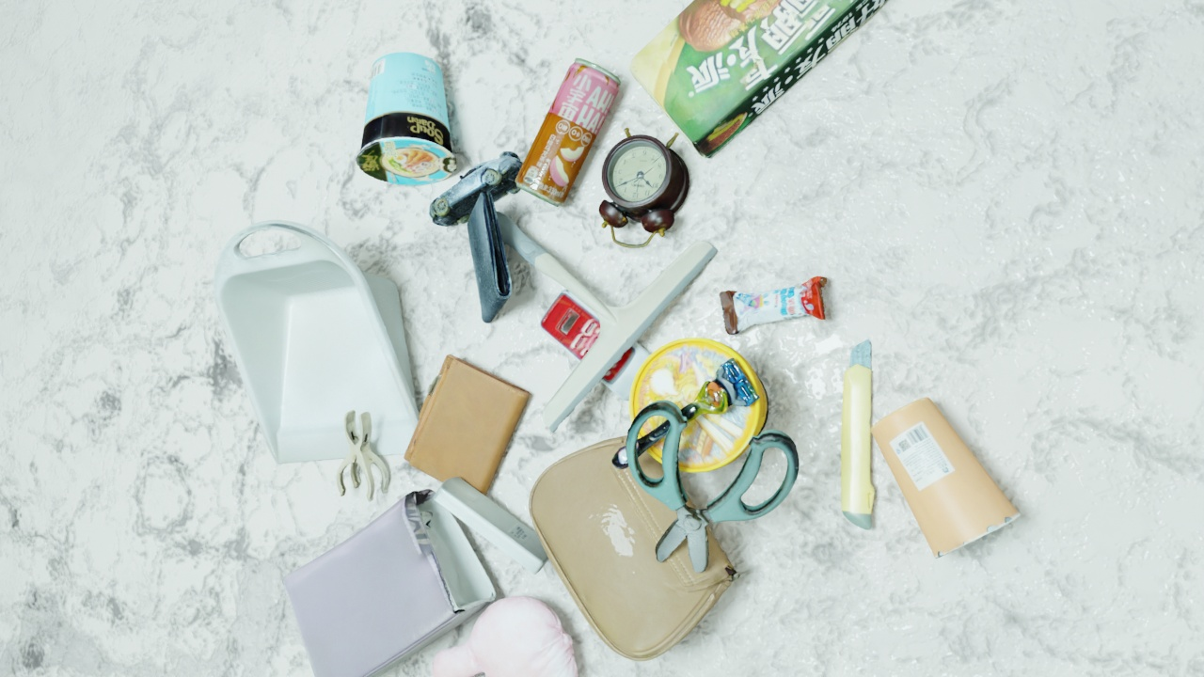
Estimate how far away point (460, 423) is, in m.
0.925
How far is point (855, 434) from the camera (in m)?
0.789
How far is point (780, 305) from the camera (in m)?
0.819
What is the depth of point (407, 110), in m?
0.913
